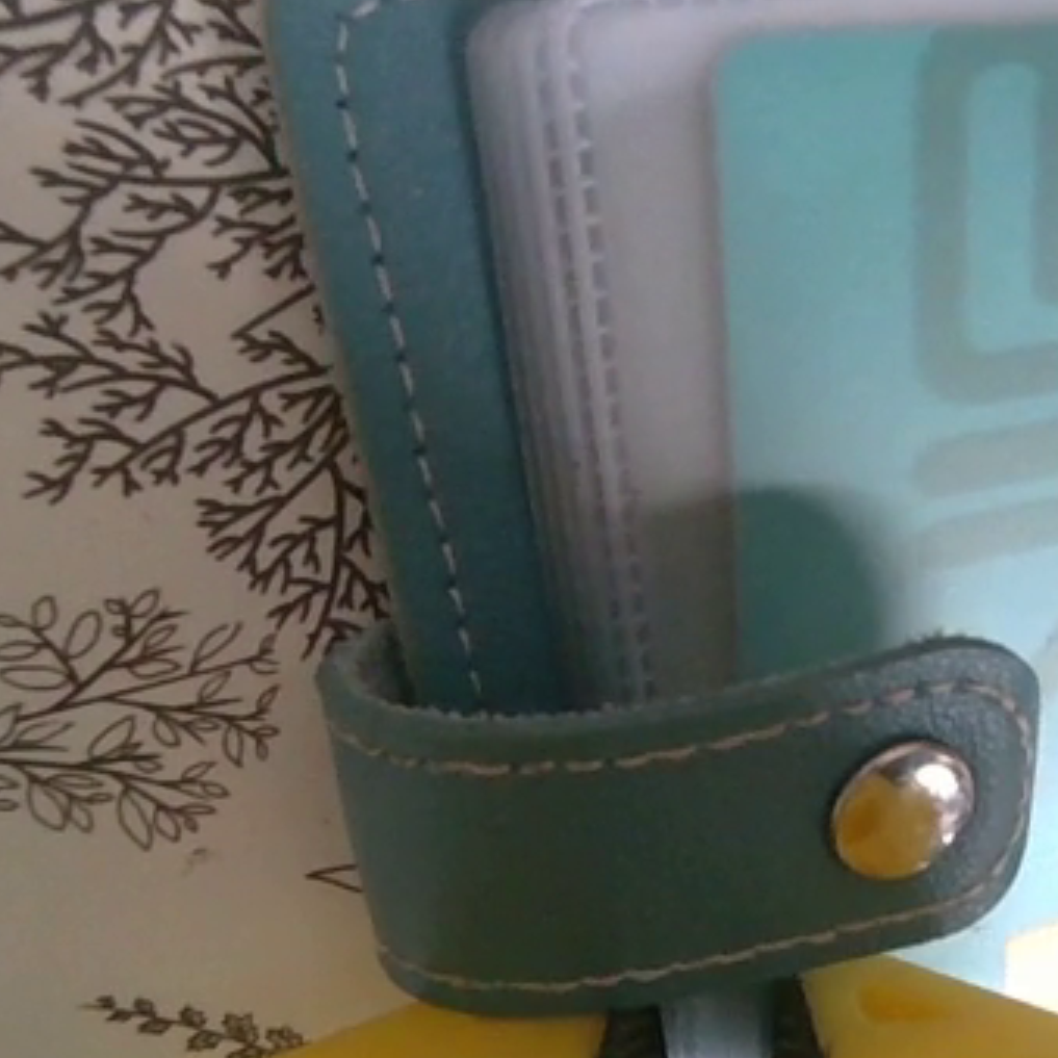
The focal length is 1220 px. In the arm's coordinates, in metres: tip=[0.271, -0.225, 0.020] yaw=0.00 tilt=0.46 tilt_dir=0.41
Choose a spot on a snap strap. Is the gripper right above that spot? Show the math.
Snap strap: pixel (681, 831)
Going straight down, the gripper lands at: (714, 996)
Error right in the image ≈ -0.008 m
Error up in the image ≈ 0.023 m
Image right, in the arm's axes = (cos(yaw), sin(yaw)) = (cos(0.00), sin(0.00)) = (1.000, 0.000)
Image up, in the arm's axes = (-sin(yaw), cos(yaw)) = (0.000, 1.000)
Move = error right × image right + error up × image up = -0.008 × (1.000, 0.000) + 0.023 × (0.000, 1.000) = (-0.008, 0.023) m
New position = tip + move = (0.271, -0.225) + (-0.008, 0.023) = (0.263, -0.202) m
Length of the move = √((-0.008)² + 0.023²) = 0.024 m
Lined up (within 0.02 m)? 0.024 ≥ 0.02, so no
